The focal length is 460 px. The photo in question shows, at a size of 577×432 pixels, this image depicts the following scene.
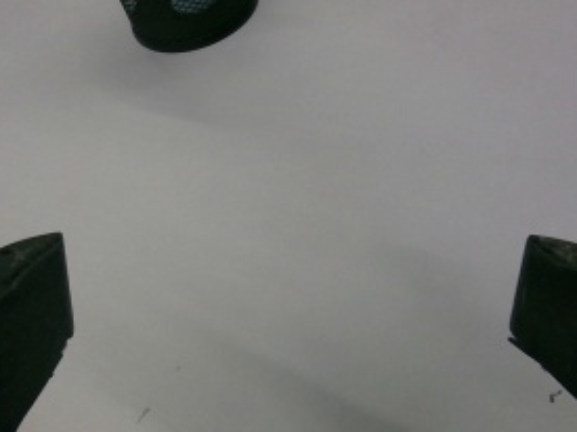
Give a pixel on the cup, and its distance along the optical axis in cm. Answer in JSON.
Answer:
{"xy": [210, 15], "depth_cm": 25.7}

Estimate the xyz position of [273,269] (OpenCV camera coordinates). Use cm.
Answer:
(-0.6, 2.1, 18.0)

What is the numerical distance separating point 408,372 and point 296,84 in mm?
149

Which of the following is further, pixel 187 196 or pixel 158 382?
pixel 187 196

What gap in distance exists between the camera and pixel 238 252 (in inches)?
7.35

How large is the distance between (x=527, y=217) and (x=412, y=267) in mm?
47

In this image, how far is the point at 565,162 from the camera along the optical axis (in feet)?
0.614

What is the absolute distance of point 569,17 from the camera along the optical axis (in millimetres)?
231

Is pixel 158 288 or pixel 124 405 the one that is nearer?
pixel 124 405

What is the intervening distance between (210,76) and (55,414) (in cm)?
18.1

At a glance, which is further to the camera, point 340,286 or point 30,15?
point 30,15

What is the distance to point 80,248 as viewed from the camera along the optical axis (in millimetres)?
199

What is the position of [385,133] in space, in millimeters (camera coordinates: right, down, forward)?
(43, -37, 209)

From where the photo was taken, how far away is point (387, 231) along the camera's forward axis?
0.182m

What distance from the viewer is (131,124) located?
0.239m

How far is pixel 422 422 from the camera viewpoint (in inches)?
5.69

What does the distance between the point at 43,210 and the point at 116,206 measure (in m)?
0.040

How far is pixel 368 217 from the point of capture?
0.612 feet
